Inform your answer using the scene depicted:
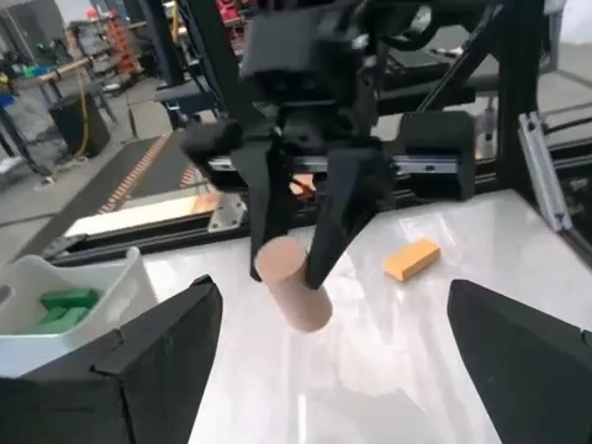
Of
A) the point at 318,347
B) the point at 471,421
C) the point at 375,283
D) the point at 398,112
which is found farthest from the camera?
the point at 398,112

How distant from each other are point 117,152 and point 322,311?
4.230 metres

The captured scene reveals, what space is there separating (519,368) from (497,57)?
1.613ft

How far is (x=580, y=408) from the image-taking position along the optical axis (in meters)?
0.063

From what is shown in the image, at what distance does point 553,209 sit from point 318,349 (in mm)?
320

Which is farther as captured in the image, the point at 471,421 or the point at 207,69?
the point at 207,69

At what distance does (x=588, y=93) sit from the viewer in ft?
8.552

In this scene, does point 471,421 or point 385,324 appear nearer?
point 471,421

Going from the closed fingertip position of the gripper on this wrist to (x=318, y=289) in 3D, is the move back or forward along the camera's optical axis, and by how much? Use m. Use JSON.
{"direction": "forward", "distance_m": 0.117}

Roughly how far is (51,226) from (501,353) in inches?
131.16

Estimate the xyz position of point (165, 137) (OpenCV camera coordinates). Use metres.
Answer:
(-1.309, -0.850, 4.037)

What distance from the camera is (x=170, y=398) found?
0.075 meters

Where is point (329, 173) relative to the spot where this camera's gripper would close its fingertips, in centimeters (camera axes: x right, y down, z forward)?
(0.7, -4.7, 11.3)

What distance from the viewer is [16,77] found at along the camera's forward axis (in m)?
3.977

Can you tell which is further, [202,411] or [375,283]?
[375,283]

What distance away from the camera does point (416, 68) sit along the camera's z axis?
81.1 cm

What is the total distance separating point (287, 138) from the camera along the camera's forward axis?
0.817ft

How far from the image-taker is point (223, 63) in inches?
19.69

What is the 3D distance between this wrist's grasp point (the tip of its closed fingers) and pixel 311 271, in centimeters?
10.4

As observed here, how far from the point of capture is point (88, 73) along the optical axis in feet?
15.072

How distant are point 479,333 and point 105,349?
78 millimetres

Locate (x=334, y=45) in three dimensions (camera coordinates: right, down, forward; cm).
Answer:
(2.0, -8.9, 20.1)

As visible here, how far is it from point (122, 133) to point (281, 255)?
15.301 feet

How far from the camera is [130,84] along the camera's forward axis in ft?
17.345

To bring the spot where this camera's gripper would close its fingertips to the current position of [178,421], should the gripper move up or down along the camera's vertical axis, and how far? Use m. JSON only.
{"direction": "down", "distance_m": 0.019}

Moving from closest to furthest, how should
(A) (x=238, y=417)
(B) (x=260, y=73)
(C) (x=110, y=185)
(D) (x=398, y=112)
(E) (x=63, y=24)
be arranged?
1. (B) (x=260, y=73)
2. (A) (x=238, y=417)
3. (D) (x=398, y=112)
4. (C) (x=110, y=185)
5. (E) (x=63, y=24)

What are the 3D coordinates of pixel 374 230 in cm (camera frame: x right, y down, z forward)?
(10.5, 1.1, 53.3)
